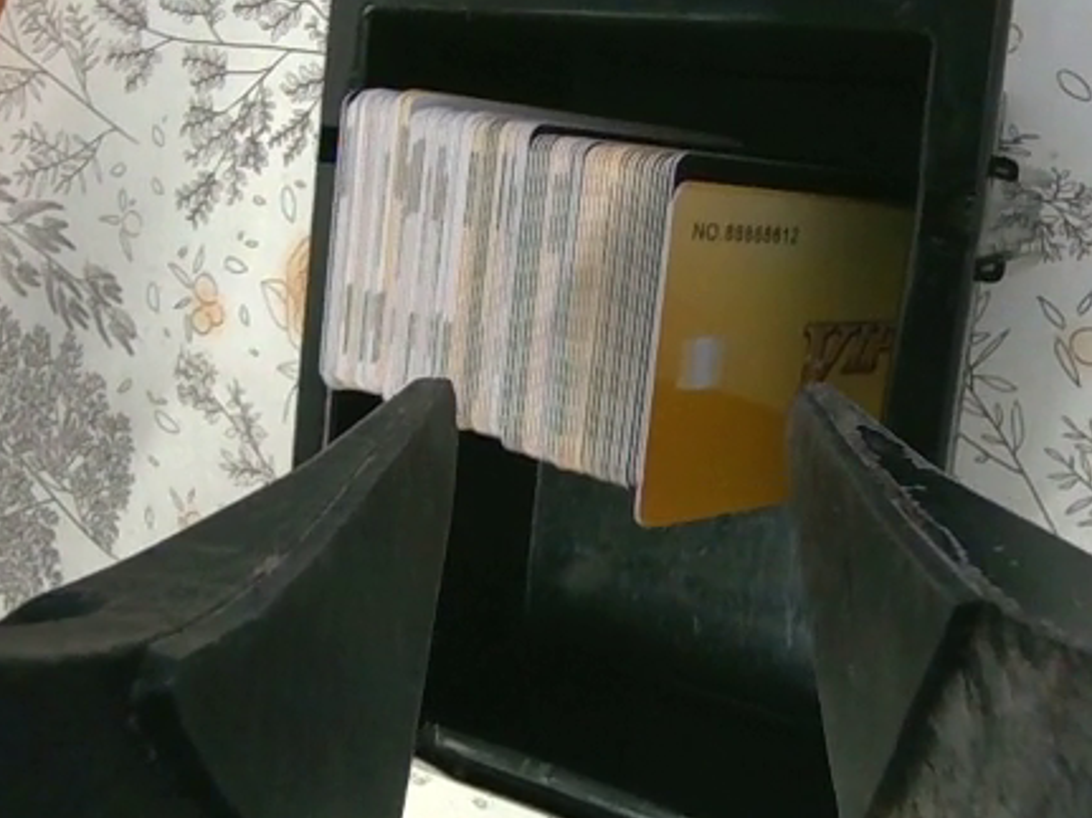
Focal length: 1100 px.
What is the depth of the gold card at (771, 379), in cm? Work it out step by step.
Physical size ≈ 5.3 cm
Edge pixels: (757, 508), (794, 191)
Apparent size = √((794 - 757)² + (508 - 191)²) = 319 px
Depth = focal length × physical size / apparent size = 1100 × 5.3 / 319 = 18.3 cm
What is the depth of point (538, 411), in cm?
18.1
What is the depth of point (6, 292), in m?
0.37
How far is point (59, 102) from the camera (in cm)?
35.2
